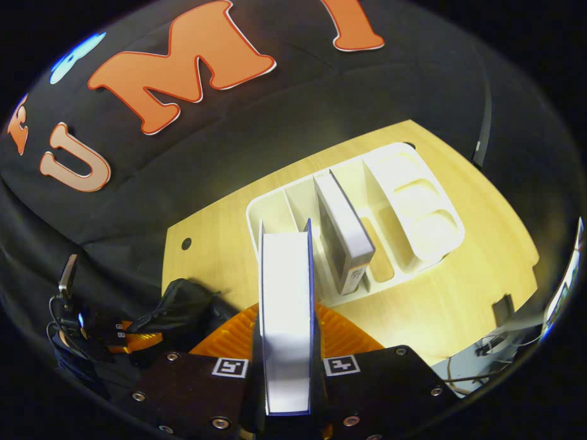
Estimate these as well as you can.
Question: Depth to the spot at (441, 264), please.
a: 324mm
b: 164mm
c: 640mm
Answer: a

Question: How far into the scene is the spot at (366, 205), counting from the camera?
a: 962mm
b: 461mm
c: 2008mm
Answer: b

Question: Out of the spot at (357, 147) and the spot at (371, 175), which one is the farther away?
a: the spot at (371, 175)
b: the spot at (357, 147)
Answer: b

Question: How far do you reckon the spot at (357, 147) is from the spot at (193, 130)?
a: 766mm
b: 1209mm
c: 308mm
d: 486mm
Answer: d

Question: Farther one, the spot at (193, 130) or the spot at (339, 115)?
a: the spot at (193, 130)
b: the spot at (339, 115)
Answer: b

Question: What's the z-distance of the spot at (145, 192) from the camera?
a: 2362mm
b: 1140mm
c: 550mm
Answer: c

